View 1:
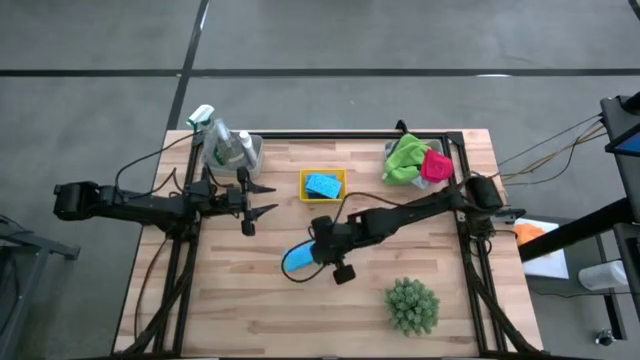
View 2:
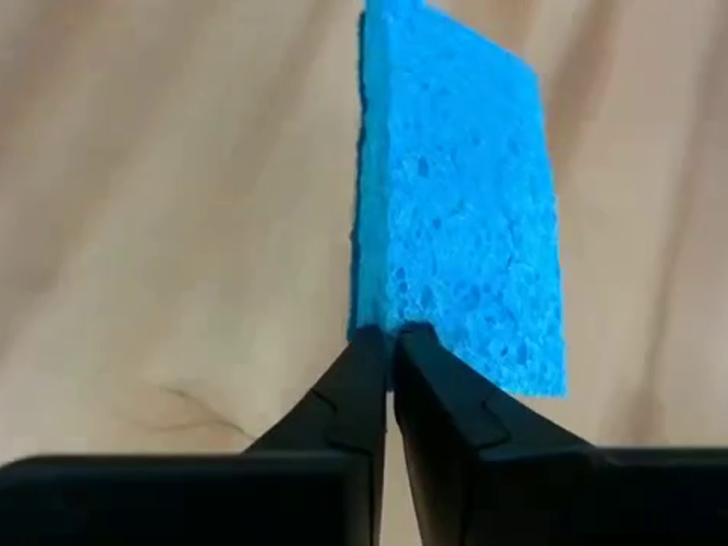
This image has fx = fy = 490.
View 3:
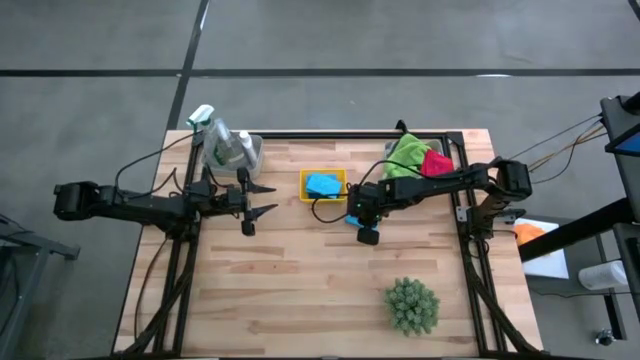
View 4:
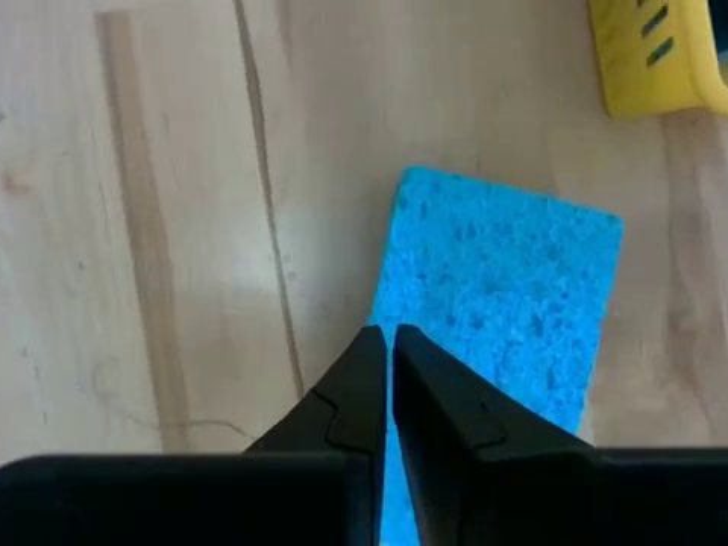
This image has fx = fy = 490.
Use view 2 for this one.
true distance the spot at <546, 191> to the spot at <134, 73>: 6.6 inches
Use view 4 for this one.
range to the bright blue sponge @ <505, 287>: 5.3 inches
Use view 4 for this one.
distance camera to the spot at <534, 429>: 2.5 inches
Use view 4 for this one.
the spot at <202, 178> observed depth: 5.9 inches
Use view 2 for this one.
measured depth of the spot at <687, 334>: 8.3 inches
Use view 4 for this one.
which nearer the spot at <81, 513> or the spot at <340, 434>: the spot at <81, 513>
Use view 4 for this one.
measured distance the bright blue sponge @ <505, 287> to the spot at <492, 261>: 0.3 inches
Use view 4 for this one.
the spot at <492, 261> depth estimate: 5.3 inches
